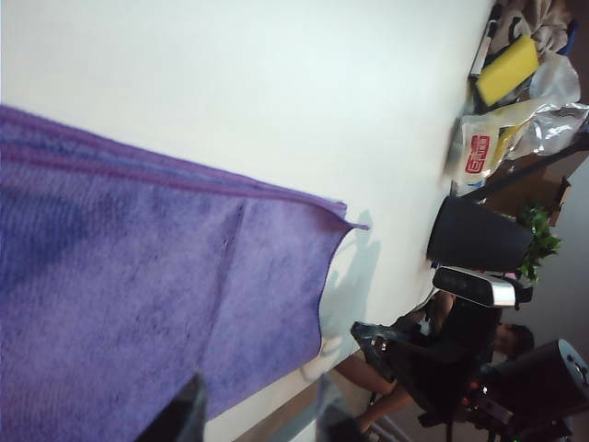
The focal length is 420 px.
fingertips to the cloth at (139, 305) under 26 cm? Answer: yes
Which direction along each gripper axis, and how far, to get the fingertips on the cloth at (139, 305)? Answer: left 6.3 cm / down 4.2 cm / forward 7.9 cm
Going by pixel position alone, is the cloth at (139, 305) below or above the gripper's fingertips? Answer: above
